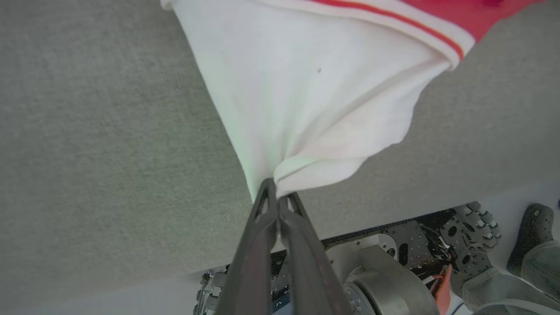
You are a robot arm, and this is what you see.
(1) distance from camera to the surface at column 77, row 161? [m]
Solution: 0.099 m
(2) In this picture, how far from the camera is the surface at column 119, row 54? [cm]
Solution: 9.0 cm
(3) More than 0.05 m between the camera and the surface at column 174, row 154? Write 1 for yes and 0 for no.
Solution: 1
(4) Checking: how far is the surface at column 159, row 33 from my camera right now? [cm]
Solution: 9.1 cm
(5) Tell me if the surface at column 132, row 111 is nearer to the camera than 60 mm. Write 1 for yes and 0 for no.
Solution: 0
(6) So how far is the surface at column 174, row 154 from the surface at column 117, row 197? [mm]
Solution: 39 mm
